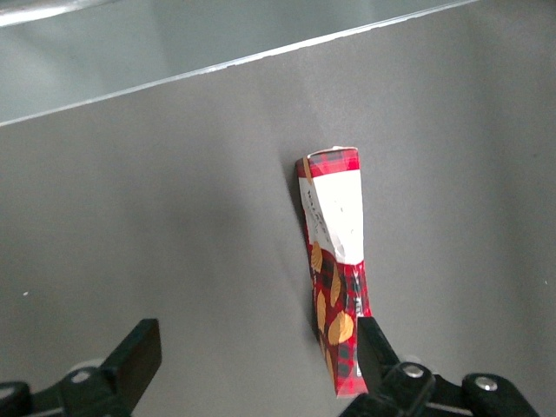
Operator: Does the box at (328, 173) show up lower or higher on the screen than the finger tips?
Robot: Higher
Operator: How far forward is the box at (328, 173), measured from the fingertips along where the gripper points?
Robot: Approx. 0.118m
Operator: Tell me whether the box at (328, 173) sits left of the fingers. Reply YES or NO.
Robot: NO
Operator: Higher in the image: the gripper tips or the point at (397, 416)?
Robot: The gripper tips
